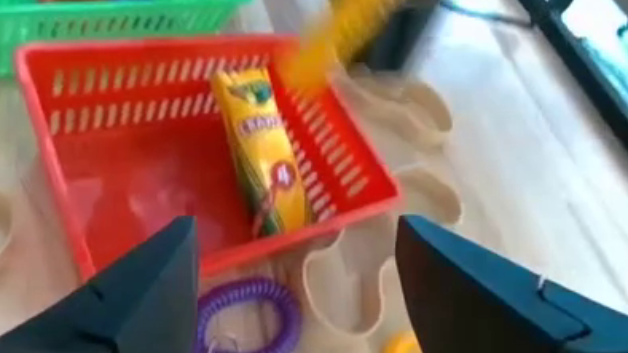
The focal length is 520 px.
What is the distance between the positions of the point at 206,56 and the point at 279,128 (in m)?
0.052

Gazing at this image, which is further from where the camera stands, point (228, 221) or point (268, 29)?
point (268, 29)

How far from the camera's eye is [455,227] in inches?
13.22

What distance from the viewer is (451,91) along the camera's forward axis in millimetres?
443

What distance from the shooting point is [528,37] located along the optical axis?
1.907 ft

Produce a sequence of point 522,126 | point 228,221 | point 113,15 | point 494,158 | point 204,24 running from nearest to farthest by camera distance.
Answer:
point 113,15
point 228,221
point 204,24
point 494,158
point 522,126

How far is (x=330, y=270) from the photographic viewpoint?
28.0 centimetres

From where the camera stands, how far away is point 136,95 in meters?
0.248

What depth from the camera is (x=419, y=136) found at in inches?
14.82

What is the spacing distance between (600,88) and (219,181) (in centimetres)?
44.7

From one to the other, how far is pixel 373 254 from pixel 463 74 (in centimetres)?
23.5

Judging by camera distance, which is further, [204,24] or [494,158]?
[494,158]

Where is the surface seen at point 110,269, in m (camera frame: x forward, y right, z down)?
(0.076, -0.031, 0.014)

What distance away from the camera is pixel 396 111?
372 mm

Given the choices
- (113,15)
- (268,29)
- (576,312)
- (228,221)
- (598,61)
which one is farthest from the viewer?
(598,61)

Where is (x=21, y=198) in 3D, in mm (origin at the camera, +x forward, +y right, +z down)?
(220, -131, 10)

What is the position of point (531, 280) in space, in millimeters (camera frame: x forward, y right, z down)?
(81, 32, 15)

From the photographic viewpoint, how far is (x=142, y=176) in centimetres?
25.4

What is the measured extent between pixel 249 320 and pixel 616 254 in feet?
1.012

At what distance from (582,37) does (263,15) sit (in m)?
0.396

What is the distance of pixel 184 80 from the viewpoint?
26.0 centimetres

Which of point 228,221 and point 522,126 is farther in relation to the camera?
point 522,126

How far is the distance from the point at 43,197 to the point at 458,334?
0.202 meters
